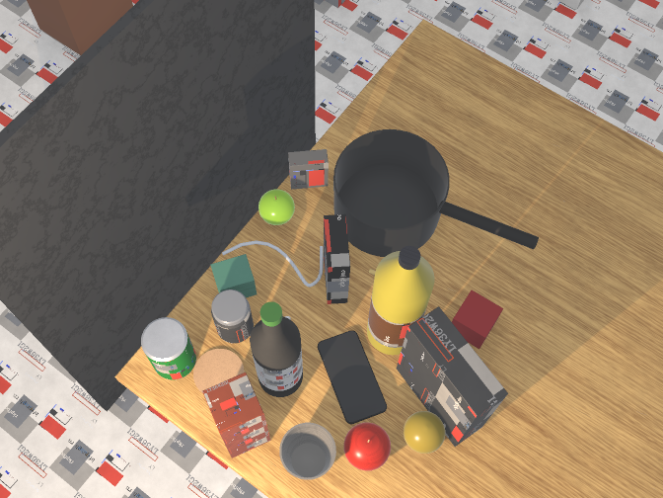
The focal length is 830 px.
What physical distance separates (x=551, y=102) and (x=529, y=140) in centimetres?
10.3

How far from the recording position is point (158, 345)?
130.5 centimetres

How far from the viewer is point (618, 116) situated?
271.0 centimetres

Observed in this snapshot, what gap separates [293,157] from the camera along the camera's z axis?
4.864 feet

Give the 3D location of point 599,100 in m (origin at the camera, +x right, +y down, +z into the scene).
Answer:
(0.876, -0.486, 2.735)

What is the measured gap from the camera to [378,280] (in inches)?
47.89

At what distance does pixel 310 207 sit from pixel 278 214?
0.085 metres

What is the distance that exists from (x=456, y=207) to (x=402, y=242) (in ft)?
0.368

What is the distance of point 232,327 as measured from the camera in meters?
1.349

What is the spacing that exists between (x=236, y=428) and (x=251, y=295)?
1.044 ft

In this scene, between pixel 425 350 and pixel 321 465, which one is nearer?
pixel 425 350

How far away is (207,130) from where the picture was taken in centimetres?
184.4

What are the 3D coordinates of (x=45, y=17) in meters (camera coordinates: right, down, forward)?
(-0.938, -0.760, 2.710)

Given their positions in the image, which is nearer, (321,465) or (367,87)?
(321,465)

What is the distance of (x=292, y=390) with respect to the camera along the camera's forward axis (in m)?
1.372

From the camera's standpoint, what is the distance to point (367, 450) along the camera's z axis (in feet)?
4.209

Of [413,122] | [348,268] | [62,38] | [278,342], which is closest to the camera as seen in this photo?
[278,342]

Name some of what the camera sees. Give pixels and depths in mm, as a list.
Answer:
- box (309,169): 1492 mm
- ball (424,432): 1297 mm
- can (169,348): 1303 mm
- coaster (216,368): 1400 mm
